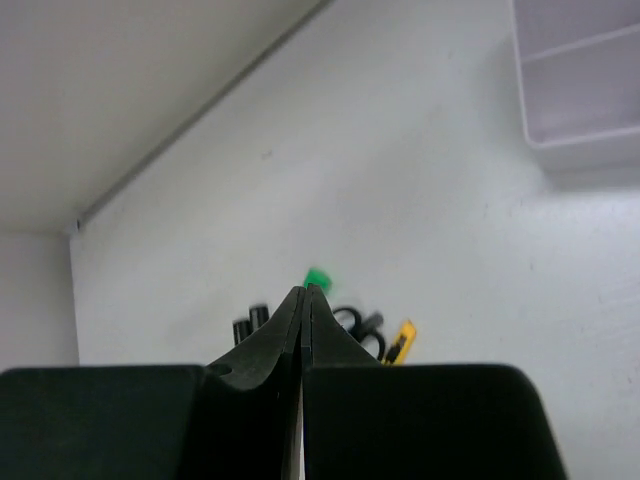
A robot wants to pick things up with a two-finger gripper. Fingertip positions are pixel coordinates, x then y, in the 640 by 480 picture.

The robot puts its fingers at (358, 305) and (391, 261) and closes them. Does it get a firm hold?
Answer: No

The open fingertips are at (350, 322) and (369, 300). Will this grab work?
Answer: Yes

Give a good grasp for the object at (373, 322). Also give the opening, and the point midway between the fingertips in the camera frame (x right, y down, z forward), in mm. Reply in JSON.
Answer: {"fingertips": [[353, 326], [388, 309]], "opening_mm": 40, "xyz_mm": [45, 70, 368]}

